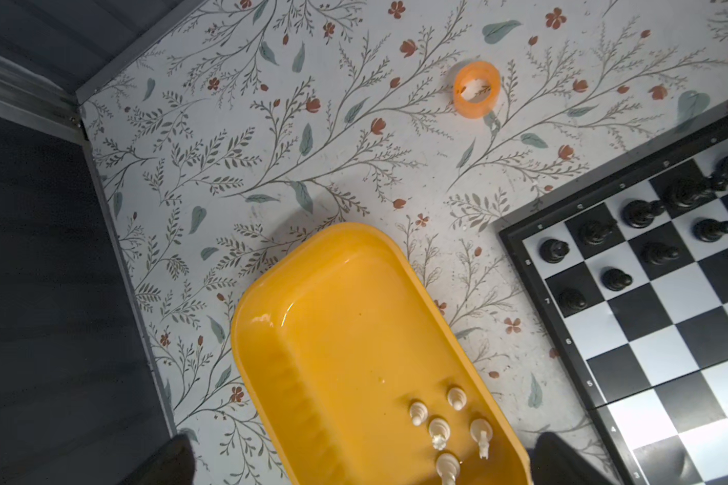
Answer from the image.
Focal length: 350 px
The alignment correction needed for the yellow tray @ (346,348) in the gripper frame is 12 mm left and 131 mm down.
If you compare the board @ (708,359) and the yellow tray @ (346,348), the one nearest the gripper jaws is the yellow tray.
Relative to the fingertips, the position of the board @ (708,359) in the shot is higher.
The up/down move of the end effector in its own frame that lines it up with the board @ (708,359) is 81 mm down.
